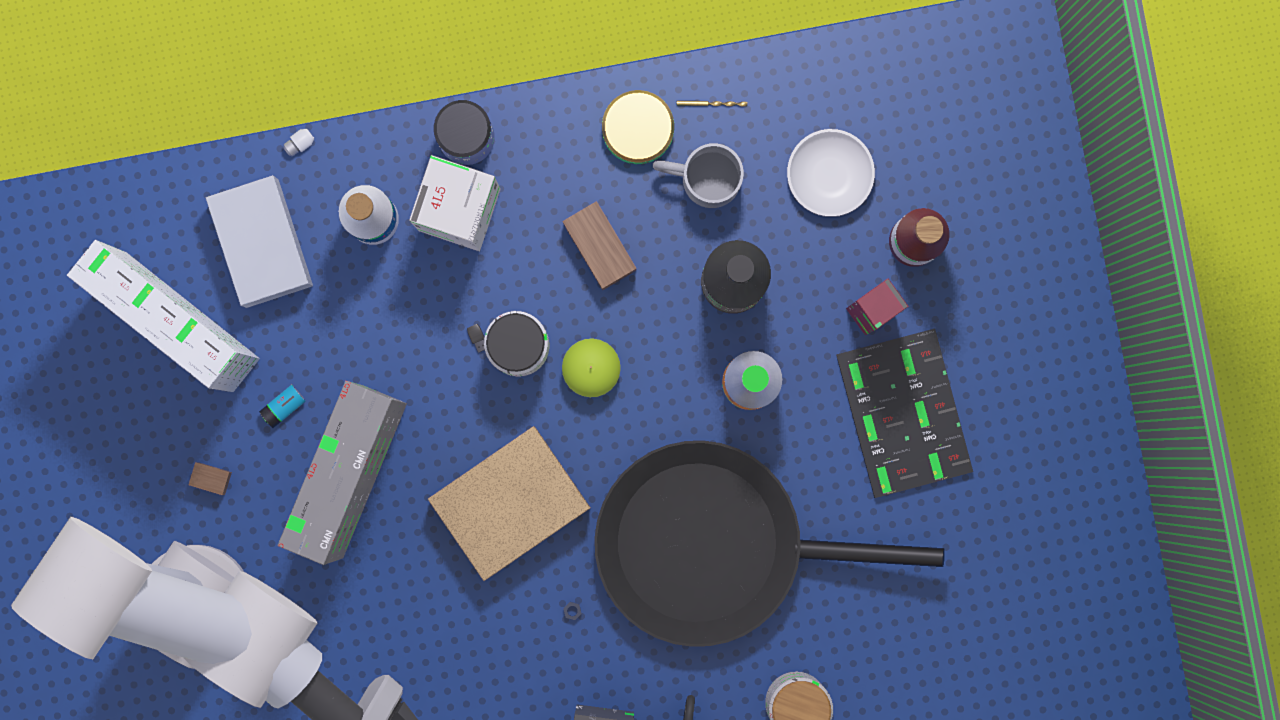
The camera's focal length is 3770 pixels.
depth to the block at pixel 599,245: 4.39 m
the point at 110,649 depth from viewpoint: 4.43 m
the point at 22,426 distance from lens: 4.43 m
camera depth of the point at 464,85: 5.12 m
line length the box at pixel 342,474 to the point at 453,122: 0.45 m
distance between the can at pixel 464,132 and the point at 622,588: 0.56 m
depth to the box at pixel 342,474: 4.15 m
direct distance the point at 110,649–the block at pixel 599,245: 0.75 m
